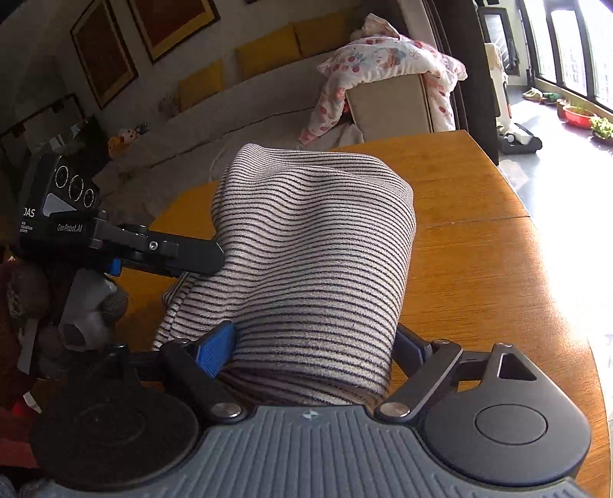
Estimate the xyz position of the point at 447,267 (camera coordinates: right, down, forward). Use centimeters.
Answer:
(10.1, 0.5, 19.6)

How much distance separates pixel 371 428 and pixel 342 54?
90.8 cm

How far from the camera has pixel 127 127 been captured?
6.585 feet

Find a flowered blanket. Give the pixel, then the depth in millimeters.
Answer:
(387, 58), 625 millimeters

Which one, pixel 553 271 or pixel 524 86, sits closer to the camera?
pixel 553 271

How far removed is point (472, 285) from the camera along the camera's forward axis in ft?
0.574

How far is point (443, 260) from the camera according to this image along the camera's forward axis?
203mm

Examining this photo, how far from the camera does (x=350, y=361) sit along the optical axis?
101mm

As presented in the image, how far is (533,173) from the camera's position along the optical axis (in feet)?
3.630

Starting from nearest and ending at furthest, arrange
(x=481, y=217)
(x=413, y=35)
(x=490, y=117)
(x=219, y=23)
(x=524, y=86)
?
1. (x=481, y=217)
2. (x=413, y=35)
3. (x=490, y=117)
4. (x=219, y=23)
5. (x=524, y=86)

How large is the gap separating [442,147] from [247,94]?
1484 millimetres

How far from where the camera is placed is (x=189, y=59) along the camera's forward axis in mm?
1516

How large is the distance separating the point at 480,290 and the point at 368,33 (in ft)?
3.172

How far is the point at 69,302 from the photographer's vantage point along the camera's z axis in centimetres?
15.1

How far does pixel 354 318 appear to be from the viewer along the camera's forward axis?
4.29 inches

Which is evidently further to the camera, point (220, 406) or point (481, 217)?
point (481, 217)

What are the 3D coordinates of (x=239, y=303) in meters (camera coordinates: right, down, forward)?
(-0.038, 0.023, 0.149)
